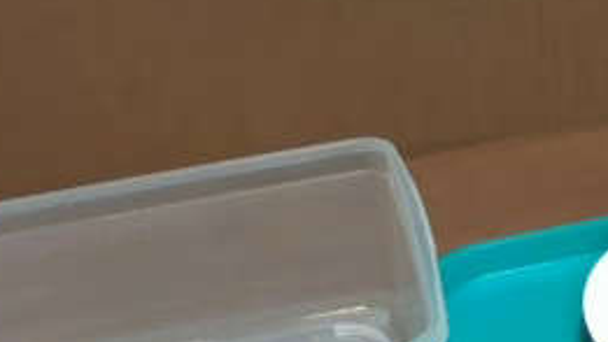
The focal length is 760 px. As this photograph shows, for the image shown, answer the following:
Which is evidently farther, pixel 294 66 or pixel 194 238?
pixel 294 66

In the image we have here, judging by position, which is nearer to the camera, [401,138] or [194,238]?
[194,238]

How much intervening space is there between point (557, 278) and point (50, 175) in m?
0.401

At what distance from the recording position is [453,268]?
1.403ft

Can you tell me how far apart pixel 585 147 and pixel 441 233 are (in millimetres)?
157

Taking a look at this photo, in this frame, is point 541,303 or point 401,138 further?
point 401,138

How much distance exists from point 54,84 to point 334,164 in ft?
0.992

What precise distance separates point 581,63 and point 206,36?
0.948 feet

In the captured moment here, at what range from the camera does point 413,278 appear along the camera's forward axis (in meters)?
0.288

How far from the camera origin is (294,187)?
38.2cm

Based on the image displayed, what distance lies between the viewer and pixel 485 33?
0.582 metres

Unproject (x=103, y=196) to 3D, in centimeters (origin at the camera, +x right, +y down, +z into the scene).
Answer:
(-9.4, 1.4, 39.2)

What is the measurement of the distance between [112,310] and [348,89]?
0.264m

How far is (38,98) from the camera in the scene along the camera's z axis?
1.983 ft

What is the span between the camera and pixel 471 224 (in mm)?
495

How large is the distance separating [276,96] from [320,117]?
0.122ft

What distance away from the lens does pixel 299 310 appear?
1.359 ft

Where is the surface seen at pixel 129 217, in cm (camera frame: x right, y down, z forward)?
(-8.3, 2.4, 39.4)

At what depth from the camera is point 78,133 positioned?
0.615 meters

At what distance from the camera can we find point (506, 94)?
23.67 inches

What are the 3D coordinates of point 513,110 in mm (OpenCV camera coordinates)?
(171, -50, 606)
